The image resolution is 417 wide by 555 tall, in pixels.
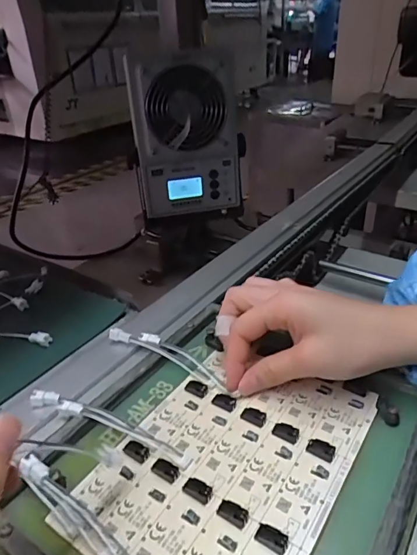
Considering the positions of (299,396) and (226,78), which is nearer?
(299,396)

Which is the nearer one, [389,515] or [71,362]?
[389,515]

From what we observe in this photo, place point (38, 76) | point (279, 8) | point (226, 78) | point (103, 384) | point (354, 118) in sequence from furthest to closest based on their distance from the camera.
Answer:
point (38, 76)
point (279, 8)
point (354, 118)
point (226, 78)
point (103, 384)

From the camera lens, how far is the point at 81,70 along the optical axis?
248.8 centimetres

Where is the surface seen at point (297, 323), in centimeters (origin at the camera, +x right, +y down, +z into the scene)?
(5.9, 3.0, 28.9)

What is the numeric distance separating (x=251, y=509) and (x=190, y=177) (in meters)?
0.48

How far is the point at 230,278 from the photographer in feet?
1.45

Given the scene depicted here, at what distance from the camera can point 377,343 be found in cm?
28.4

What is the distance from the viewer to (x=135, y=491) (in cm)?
25.8

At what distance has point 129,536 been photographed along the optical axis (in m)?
0.24

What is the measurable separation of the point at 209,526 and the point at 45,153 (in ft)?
7.80

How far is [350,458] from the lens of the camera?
0.27 m

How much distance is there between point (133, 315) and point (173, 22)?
0.53 meters

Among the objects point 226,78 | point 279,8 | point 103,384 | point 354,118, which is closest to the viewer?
point 103,384

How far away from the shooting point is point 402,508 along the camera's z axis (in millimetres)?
237

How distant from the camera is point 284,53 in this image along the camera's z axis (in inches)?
103.52

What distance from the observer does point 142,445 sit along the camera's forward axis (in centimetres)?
27.9

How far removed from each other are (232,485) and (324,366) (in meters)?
0.10

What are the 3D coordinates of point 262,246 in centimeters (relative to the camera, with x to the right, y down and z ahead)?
(6.3, -3.6, 50.3)

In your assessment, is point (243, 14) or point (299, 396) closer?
point (299, 396)

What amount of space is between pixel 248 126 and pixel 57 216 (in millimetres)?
1400

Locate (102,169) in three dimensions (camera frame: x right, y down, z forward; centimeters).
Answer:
(-57.5, -58.7, 237.8)

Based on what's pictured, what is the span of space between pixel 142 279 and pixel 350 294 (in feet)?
1.00
